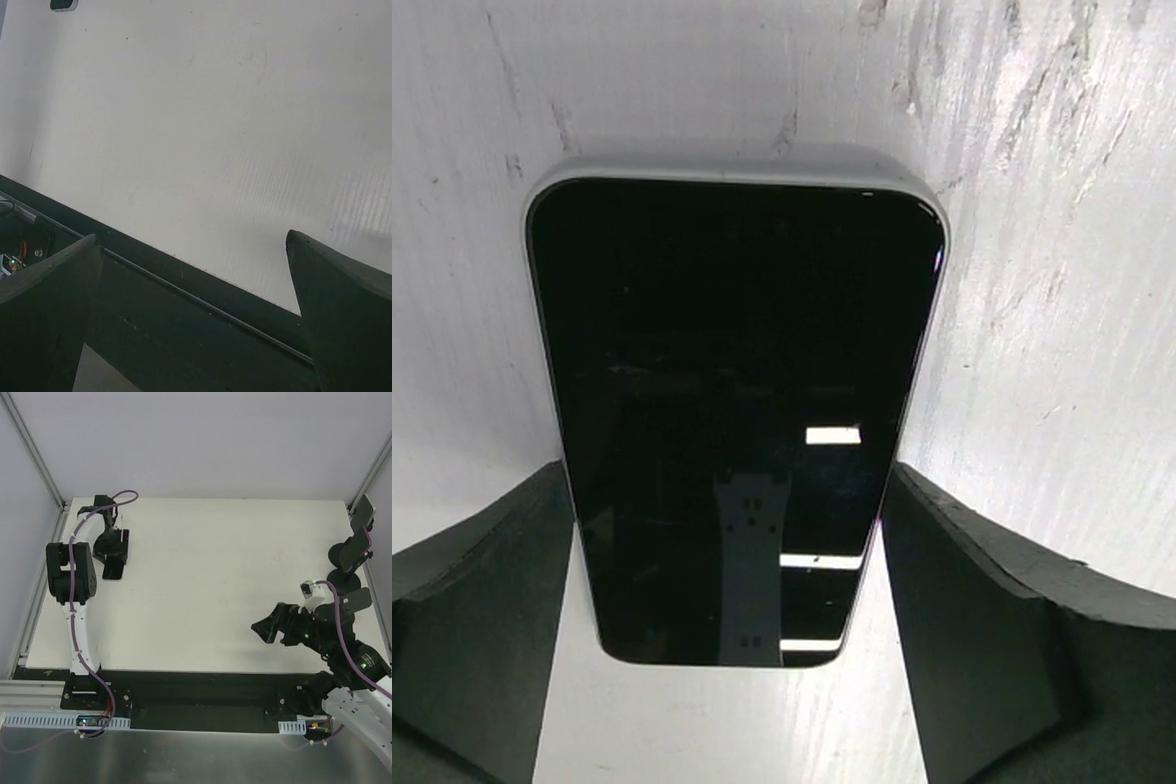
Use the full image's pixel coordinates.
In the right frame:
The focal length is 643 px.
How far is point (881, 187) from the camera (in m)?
0.101
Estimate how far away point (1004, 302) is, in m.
0.122
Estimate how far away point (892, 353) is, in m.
0.119
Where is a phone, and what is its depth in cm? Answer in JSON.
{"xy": [736, 376], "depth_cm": 12.3}
